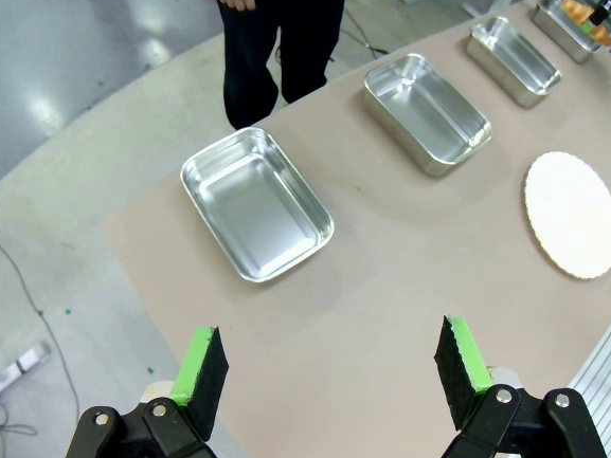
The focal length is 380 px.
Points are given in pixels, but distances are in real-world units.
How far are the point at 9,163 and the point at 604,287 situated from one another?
7.341 ft

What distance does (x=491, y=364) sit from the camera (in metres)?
0.449

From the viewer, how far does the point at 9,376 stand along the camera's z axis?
1.097 meters

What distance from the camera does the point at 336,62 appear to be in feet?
5.687

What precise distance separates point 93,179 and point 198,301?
1331mm

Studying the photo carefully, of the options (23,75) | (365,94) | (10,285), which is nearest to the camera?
(365,94)

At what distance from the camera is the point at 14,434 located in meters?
1.062

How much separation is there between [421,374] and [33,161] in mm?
1859

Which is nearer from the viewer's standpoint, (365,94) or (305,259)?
(305,259)

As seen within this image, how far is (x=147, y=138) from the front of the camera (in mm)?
1561

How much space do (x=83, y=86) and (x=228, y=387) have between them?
185.5cm

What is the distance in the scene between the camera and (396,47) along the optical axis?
178.9cm

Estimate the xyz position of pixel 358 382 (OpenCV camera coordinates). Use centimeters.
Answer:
(6.4, 18.4, 43.3)

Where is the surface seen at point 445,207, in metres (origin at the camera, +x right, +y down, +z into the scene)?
(0.198, -0.030, 0.520)

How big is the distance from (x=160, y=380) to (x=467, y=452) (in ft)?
4.469

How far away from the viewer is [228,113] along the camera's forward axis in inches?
54.90

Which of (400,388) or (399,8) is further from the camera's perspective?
(399,8)

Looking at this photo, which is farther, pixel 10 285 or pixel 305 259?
pixel 10 285

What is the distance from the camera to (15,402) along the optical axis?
1.116 m

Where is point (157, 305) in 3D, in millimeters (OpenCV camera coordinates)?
(-184, 94, 447)

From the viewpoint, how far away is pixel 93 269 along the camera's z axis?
1348 mm

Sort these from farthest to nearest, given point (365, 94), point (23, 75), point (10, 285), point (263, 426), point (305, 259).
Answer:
point (23, 75) > point (10, 285) > point (365, 94) > point (305, 259) > point (263, 426)

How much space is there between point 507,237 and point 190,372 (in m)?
0.523
